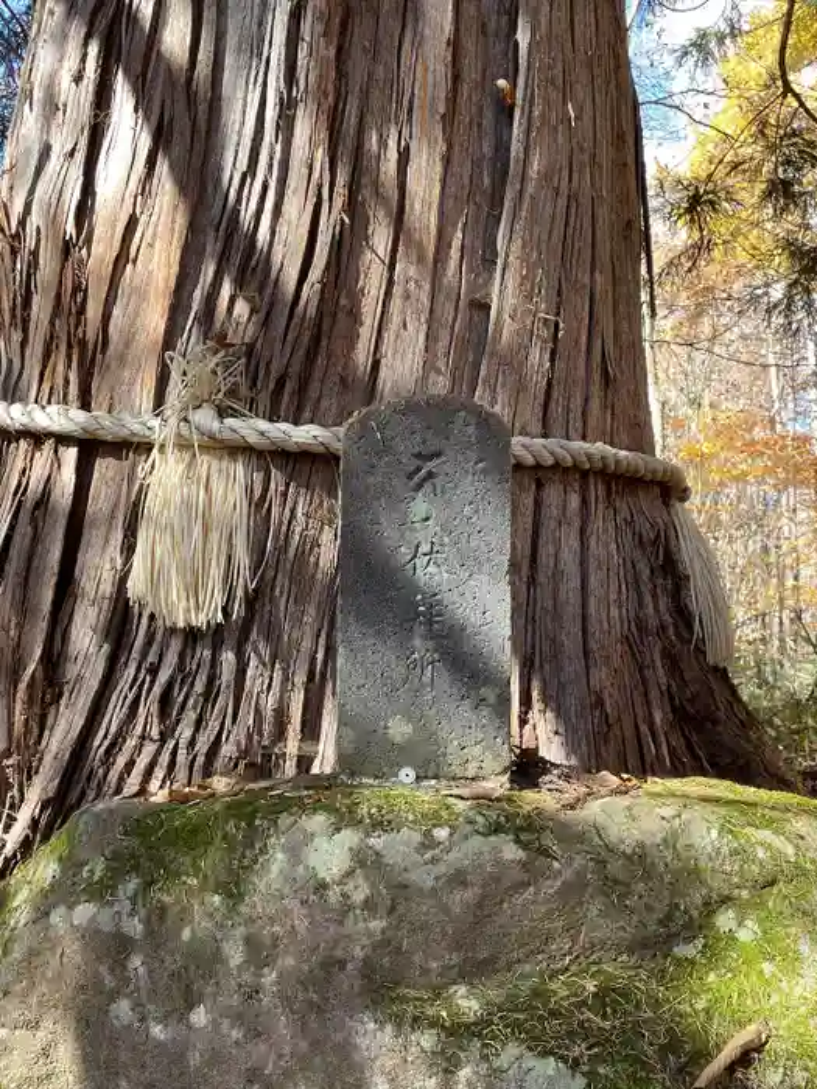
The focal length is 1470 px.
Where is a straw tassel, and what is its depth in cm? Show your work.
Position in the image: (193, 504)
Edges: (187, 626), (206, 346)
Size in the image = sqrt((206 - 187)^2 + (626 - 346)^2) = 281 px
Physical size: about 35.0 cm
Distance from the camera = focal length * physical size / size in the image = 1470 * 35.0 / 281 = 183.1 cm
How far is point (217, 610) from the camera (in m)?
1.819
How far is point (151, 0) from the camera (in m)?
2.008
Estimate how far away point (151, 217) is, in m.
1.939
